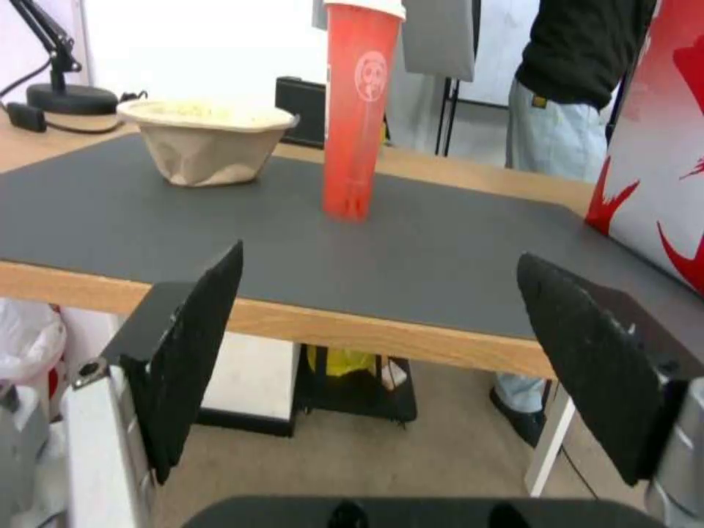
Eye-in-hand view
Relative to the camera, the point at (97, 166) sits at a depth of 46 cm.
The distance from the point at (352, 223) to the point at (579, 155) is 116 cm.
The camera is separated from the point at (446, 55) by 195 cm.
